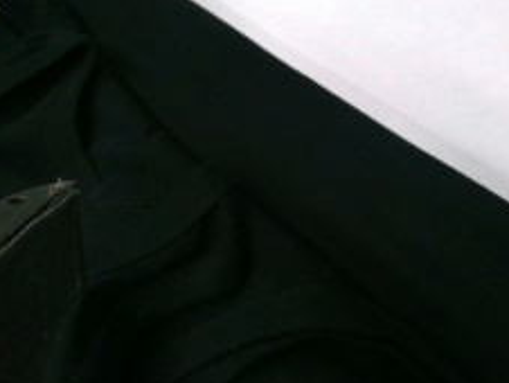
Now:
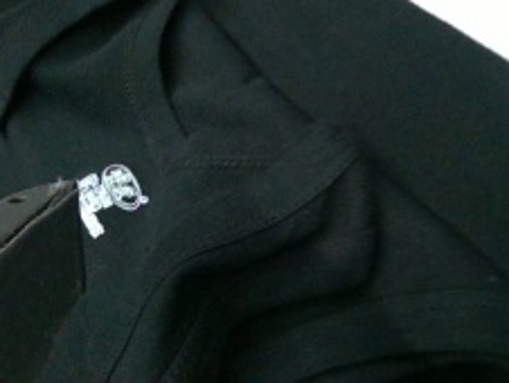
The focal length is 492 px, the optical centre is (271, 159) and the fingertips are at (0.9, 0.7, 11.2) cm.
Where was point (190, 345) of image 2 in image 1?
[95, 352]
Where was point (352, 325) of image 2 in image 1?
[229, 322]
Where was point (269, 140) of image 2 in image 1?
[160, 182]
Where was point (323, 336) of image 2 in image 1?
[208, 333]
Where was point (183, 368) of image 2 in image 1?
[89, 370]
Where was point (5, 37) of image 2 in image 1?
out of view
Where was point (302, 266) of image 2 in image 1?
[188, 279]
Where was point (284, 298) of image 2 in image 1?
[176, 306]
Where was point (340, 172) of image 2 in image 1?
[212, 204]
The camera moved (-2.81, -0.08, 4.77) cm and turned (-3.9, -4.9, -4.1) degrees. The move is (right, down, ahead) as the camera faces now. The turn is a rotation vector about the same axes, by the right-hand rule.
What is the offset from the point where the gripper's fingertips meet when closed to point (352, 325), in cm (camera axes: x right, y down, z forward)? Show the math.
In image 1: (229, 322)
Lens distortion: small
Without the rotation = (229, 322) rotated by (3.9, 4.9, 4.1) degrees = (261, 283)
Disparity in x = 261 - 352 = -91 px
Pixels from centre = 261 - 271 = -10 px
Depth = (focal length · move right - pixels from centre · move ahead) / disparity = (492 · (-2.81) - (-10) · 4.77) / (-91) = (-1382.52 - (-47.7)) / (-91) = -1334.82 / (-91) = 14.7 cm
Right of the camera = (x - centre x) · depth / focal length = (352 - 271) · 14.7 / 492 = 2.4 cm
Down from the camera = (y - centre y) · depth / focal length = (325 - 159) · 14.7 / 492 = 5.0 cm
Offset = (right, down, depth) - fingertips = (2.4, 5.0, 14.7) - (0.9, 0.7, 11.2) = (1.5, 4.3, 3.5) cm
Would closing now pinch that exact spot? no
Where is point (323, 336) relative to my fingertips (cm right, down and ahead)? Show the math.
In image 1: (208, 333)
Lens distortion: small
Without the rotation = (208, 333) rotated by (3.9, 4.9, 4.1) degrees = (241, 292)
Disparity in x = 241 - 323 = -82 px
Pixels from centre = 241 - 271 = -30 px
Depth = (focal length · move right - pixels from centre · move ahead) / disparity = (492 · (-2.81) - (-30) · 4.77) / (-82) = (-1382.52 - (-143.1)) / (-82) = -1239.42 / (-82) = 15.1 cm
Right of the camera = (x - centre x) · depth / focal length = (323 - 271) · 15.1 / 492 = 1.6 cm
Down from the camera = (y - centre y) · depth / focal length = (336 - 159) · 15.1 / 492 = 5.4 cm
Offset = (right, down, depth) - fingertips = (1.6, 5.4, 15.1) - (0.9, 0.7, 11.2) = (0.7, 4.7, 3.9) cm
Would closing now pinch that exact spot? no
